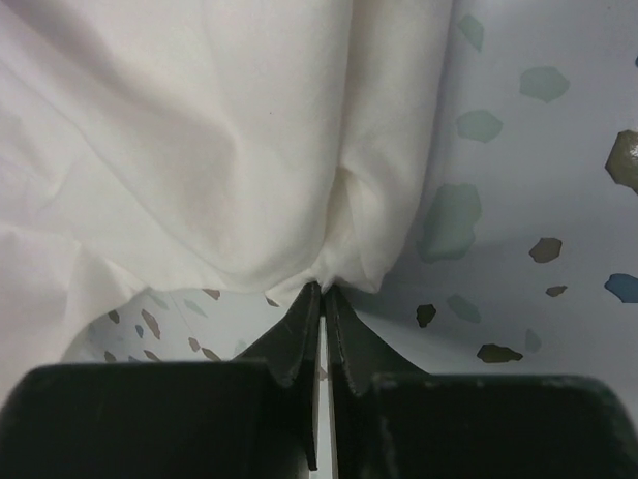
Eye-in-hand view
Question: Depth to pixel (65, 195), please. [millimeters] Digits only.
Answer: 202

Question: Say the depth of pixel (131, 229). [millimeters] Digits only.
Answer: 188

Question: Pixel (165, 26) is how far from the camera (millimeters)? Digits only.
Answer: 126

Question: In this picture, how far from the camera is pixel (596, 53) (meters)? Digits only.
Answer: 0.082

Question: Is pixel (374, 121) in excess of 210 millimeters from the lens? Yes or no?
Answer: No

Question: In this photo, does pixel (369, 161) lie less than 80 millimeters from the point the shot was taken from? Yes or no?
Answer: No

